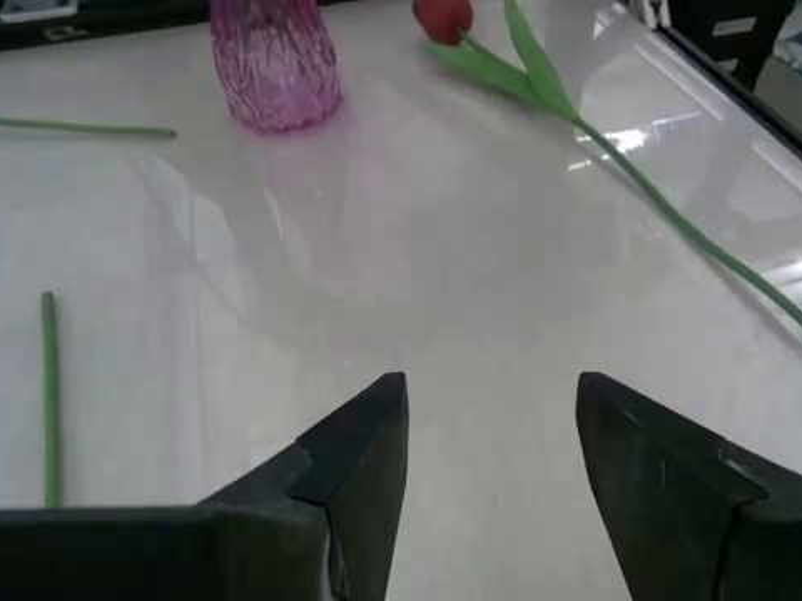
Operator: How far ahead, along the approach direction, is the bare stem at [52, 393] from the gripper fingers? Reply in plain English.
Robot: Something like 8.8 centimetres.
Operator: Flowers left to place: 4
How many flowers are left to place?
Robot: 4 flowers
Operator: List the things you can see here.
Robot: Pink vase, red flower, green stems, white table, gripper fingers
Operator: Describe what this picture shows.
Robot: A dark two-fingered gripper is held over a shiny white table with a pink textured glass vase, a red artificial-looking tulip and other green stems on it.
